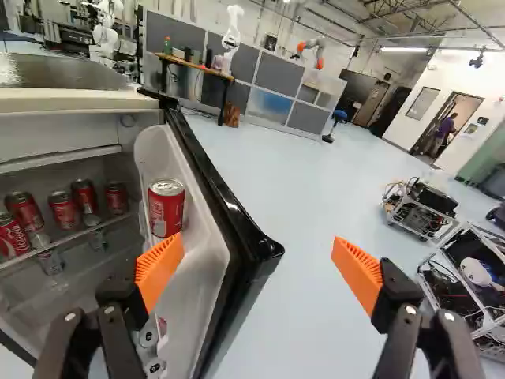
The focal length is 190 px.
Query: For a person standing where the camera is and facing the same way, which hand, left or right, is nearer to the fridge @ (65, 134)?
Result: Left.
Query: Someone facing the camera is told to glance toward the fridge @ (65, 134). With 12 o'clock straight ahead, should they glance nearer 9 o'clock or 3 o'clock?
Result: 3 o'clock.
